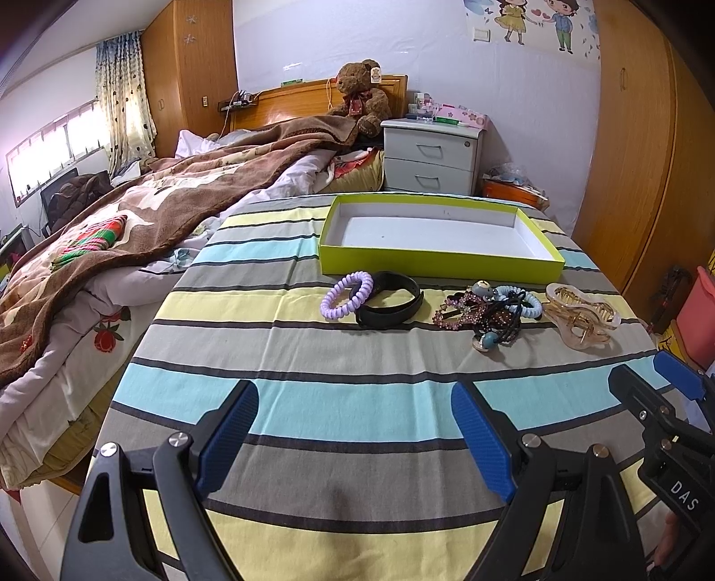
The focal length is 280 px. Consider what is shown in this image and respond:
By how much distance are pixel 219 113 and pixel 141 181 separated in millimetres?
867

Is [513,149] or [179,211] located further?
[513,149]

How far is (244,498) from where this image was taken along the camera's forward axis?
0.127 metres

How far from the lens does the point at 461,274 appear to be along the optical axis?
10.66 inches

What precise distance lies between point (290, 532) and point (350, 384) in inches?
4.35

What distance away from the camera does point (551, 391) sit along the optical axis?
169mm

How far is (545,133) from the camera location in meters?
0.941

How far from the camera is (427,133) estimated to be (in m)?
0.905

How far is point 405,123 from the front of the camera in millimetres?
923

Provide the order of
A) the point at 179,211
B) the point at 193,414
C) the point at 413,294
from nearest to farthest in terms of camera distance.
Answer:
1. the point at 193,414
2. the point at 413,294
3. the point at 179,211

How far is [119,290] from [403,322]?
52.0 centimetres

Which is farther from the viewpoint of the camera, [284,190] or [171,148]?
[171,148]

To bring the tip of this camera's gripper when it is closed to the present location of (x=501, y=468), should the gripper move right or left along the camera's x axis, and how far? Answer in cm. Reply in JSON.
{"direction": "right", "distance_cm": 4.5}

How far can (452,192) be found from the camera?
1021 mm

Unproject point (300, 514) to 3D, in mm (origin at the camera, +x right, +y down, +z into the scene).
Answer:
(-30, 117, 122)

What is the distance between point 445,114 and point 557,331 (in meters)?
1.289

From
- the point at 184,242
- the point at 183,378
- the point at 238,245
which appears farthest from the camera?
the point at 184,242

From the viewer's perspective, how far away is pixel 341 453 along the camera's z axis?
152mm

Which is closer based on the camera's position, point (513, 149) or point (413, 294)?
point (413, 294)

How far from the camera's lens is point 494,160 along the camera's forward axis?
118.4 centimetres

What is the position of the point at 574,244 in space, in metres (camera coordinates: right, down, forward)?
(0.367, -0.104, 0.338)

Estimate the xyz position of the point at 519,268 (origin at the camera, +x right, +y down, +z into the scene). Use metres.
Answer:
(0.180, -0.042, 0.256)

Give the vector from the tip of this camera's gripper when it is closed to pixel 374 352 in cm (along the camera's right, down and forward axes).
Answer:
(1.7, 0.0, 8.0)

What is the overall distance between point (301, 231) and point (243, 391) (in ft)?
0.970

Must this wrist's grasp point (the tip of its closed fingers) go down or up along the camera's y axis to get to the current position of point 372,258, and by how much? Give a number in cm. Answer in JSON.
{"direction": "up", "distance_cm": 8.2}

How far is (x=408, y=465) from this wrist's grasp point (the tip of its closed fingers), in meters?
0.070

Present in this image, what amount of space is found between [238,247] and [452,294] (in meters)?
0.275
